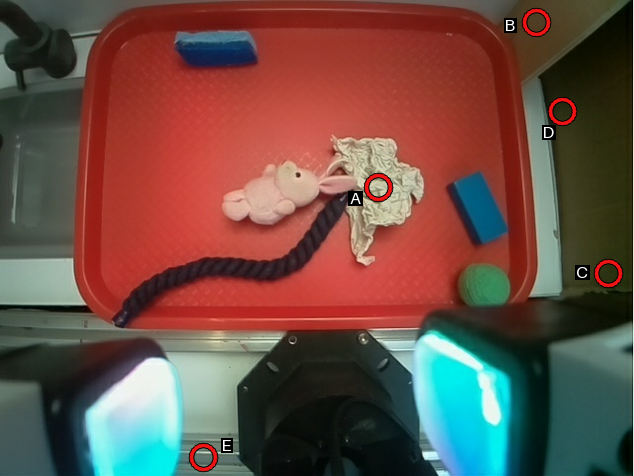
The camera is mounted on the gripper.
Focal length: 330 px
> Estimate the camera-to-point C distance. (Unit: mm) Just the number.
258
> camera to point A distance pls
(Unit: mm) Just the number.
266
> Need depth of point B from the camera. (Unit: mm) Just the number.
266
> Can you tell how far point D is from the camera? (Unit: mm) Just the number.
294
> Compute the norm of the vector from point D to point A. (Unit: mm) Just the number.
210
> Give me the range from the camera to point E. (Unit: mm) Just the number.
279
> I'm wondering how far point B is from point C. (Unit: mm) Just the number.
232
